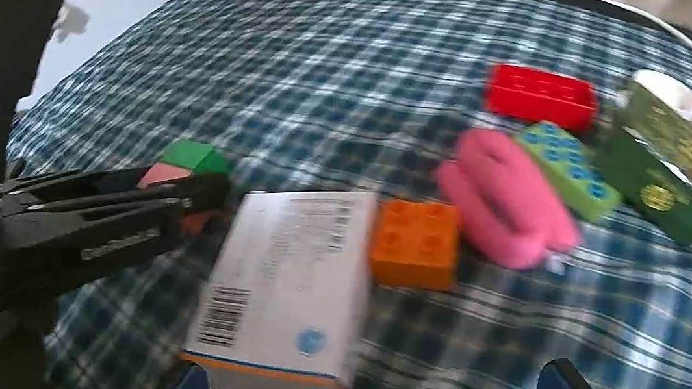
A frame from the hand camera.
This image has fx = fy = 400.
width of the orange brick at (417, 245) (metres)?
Approximately 0.036 m.

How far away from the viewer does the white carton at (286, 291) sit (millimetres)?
Approximately 151 mm.

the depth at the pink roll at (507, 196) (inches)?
Approximately 6.8 in.

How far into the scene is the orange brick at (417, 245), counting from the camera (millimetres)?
Approximately 159 mm.

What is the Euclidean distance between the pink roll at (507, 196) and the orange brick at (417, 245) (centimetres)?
Approximately 4.9 cm.

